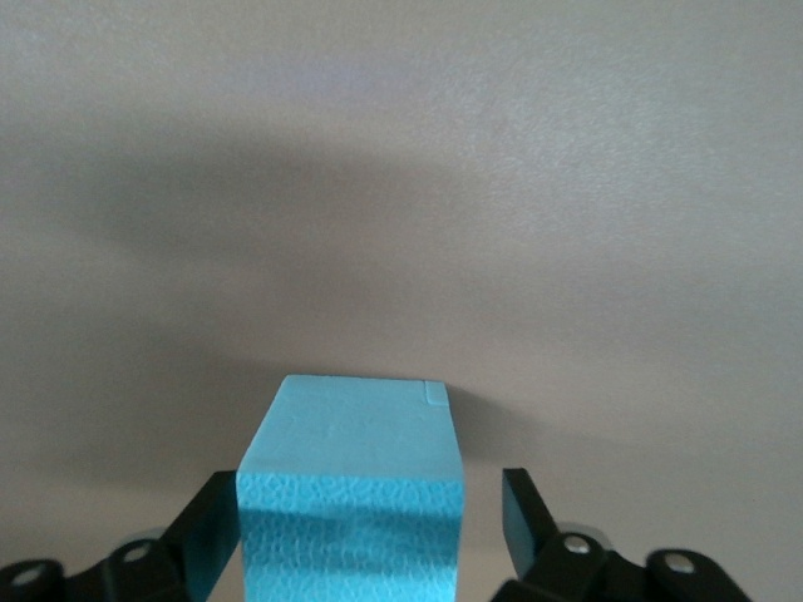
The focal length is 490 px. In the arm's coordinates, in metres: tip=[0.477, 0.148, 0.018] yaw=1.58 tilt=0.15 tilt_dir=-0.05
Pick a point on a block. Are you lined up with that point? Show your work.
Block: pixel (351, 483)
Spot straight below the gripper: (372, 479)
Error right in the picture: about -0.002 m
Error up in the picture: about 0.025 m
Picture right, in the arm's axes = (cos(yaw), sin(yaw)) = (cos(1.58), sin(1.58)) = (-0.009, 1.000)
Picture up, in the arm's axes = (-sin(yaw), cos(yaw)) = (-1.000, -0.009)
Move = error right * picture right + error up * picture up = -0.002 * (-0.009, 1.000) + 0.025 * (-1.000, -0.009) = (-0.025, -0.002) m
Target = tip + move = (0.477, 0.148) + (-0.025, -0.002) = (0.452, 0.146) m
Length of the move = sqrt((-0.025)^2 + (-0.002)^2) = 0.025 m
Lined up (within 0.02 m)? 0.025 >= 0.02, so no
